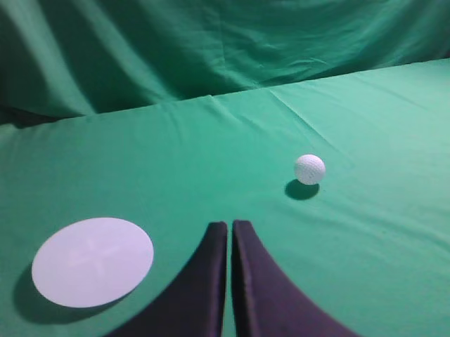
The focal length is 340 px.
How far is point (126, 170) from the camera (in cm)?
51.4
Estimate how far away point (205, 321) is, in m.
0.064
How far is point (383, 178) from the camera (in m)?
0.466
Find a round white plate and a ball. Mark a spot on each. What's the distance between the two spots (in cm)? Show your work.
Round white plate: pixel (97, 259), depth ≈ 36.2 cm
Ball: pixel (310, 166), depth ≈ 43.8 cm
Gap across the image ≈ 25.9 cm
Depth gap = 43.8 - 36.2 = 7.6 cm
Distance = √(gap across the image² + depth gap²) = √(25.9² + 7.6²) = 27.0 cm
